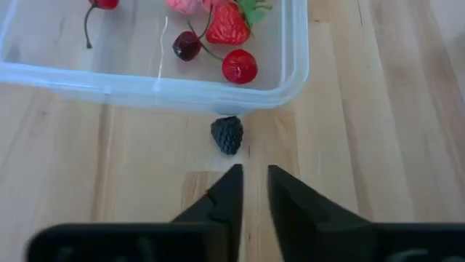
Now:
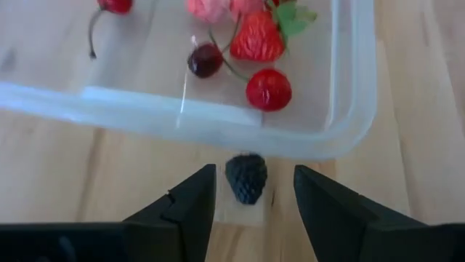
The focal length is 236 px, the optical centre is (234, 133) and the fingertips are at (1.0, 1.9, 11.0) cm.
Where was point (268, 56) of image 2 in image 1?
[237, 40]
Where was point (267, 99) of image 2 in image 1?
[239, 73]
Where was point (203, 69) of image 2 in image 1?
[186, 53]
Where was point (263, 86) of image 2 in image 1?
[235, 63]
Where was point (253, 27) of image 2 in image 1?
[223, 16]
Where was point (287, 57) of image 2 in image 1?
[252, 40]
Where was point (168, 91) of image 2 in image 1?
[156, 72]
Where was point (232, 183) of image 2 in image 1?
[217, 138]
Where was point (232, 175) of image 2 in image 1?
[217, 132]
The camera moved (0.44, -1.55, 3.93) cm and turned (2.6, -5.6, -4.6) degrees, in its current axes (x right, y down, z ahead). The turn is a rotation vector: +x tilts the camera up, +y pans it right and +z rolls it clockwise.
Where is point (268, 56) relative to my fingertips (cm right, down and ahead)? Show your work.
In image 1: (237, 40)
Lens distortion: small
Corrected for the turn = (237, 40) rotated by (-2.6, 5.6, 4.6) degrees = (267, 53)
Parallax in y = 53 - 56 = -3 px, too small to triangulate
Depth by eye: about 15.1 cm
Right of the camera = (x - centre x) * depth / focal length = (268 - 234) * 15.1 / 236 = 2.2 cm
Down from the camera = (y - centre y) * depth / focal length = (56 - 133) * 15.1 / 236 = -4.9 cm
Offset = (right, down, depth) - fingertips = (2.2, -4.9, 15.1) - (1.0, 1.9, 11.0) = (1.2, -6.8, 4.1) cm
Between the fingers? no
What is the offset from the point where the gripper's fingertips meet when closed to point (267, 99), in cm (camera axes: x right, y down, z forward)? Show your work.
In image 1: (239, 73)
Lens distortion: small, but the point shifts too little to triangulate reliably
Depth by eye: about 13.9 cm
Right of the camera = (x - centre x) * depth / focal length = (267 - 234) * 13.9 / 236 = 1.9 cm
Down from the camera = (y - centre y) * depth / focal length = (99 - 133) * 13.9 / 236 = -2.0 cm
Offset = (right, down, depth) - fingertips = (1.9, -2.0, 13.9) - (1.0, 1.9, 11.0) = (0.9, -3.9, 2.9) cm
Between the fingers? no
